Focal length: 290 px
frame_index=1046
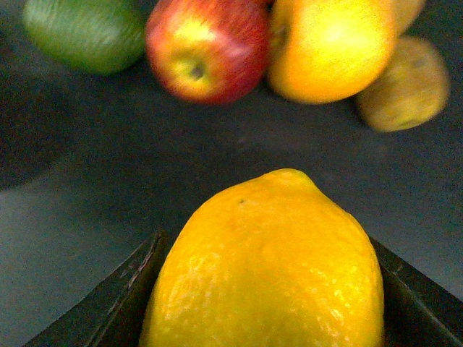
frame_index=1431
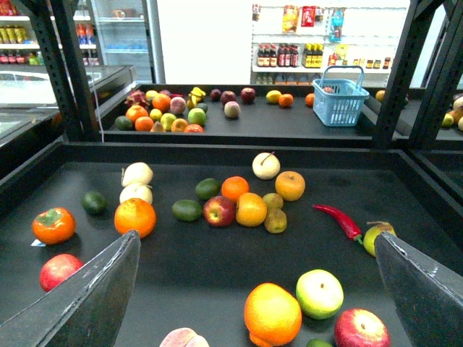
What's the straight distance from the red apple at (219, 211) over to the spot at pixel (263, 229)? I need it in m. 0.122 metres
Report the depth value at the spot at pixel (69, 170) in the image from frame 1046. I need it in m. 0.204 metres
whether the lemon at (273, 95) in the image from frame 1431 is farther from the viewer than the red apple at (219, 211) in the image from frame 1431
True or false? true
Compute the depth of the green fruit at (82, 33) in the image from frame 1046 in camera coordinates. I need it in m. 0.186 metres
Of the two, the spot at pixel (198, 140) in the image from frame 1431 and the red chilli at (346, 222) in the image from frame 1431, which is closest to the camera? the red chilli at (346, 222) in the image from frame 1431
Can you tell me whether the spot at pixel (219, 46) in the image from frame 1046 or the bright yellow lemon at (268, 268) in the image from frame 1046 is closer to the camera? the bright yellow lemon at (268, 268) in the image from frame 1046
